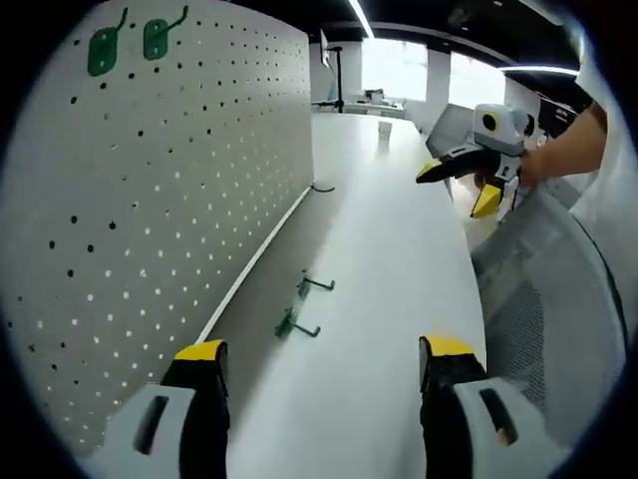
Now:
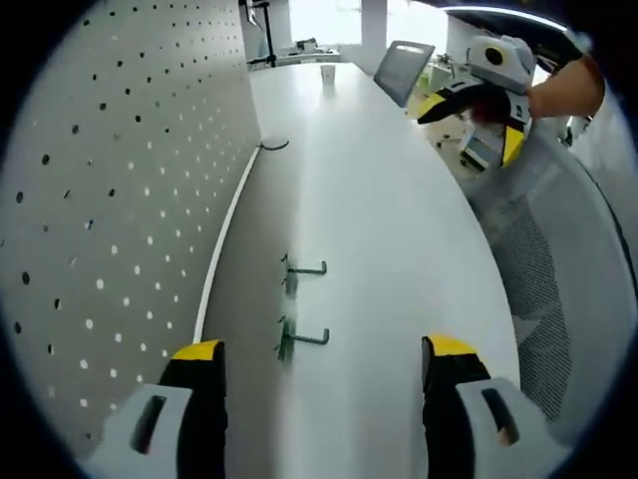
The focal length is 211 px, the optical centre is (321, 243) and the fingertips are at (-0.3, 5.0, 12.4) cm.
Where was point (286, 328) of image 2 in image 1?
[289, 316]
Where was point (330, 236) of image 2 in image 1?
[345, 263]
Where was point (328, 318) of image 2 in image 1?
[323, 319]
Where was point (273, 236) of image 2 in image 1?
[301, 254]
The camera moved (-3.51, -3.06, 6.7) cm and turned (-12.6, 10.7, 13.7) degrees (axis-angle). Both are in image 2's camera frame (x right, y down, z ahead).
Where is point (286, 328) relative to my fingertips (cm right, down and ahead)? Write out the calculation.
Match in image 1: (289, 316)
Lens distortion: small
With the camera's turn undone = (289, 316) rotated by (12.6, -10.7, -13.7) degrees = (263, 279)
Disparity in y = 279 − 328 = -49 px
Pixels from centre = 279 − 243 = 36 px
Depth = (focal length × move down − pixels from centre × move ahead) ÷ disparity = (211 × (-3.06) − 36 × 6.7) ÷ (-49) = (-645.66 − 241.2) ÷ (-49) = -886.86 ÷ (-49) = 18.1 cm
Right of the camera ≈ -3.2 cm
Down from the camera ≈ 7.8 cm
From the fingertips = (right, down, depth) − fingertips = (-3.2, 7.8, 18.1) − (-0.3, 5.0, 12.4) = (-2.9, 2.8, 5.7) cm
Between the fingers? no
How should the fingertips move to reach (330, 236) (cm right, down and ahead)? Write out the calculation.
Match in image 1: (345, 263)
Lens distortion: small
With the camera's turn undone = (345, 263) rotated by (12.6, -10.7, -13.7) degrees = (304, 215)
Disparity in x = 304 − 330 = -26 px
Pixels from centre = 304 − 321 = -17 px
Depth = (focal length × move right − pixels from centre × move ahead) ÷ disparity = (211 × (-3.51) − (-17) × 6.7) ÷ (-26) = (-740.61 − (-113.9)) ÷ (-26) = -626.71 ÷ (-26) = 24.1 cm
Right of the camera = (x − centre x) × depth ÷ focal length = (330 − 321) × 24.1 ÷ 211 = 1.0 cm
Down from the camera = (y − centre y) × depth ÷ focal length = (236 − 243) × 24.1 ÷ 211 = -0.8 cm
From the fingertips = (right, down, depth) − fingertips = (1.0, -0.8, 24.1) − (-0.3, 5.0, 12.4) = (1.3, -5.8, 11.7) cm
Between the fingers? no
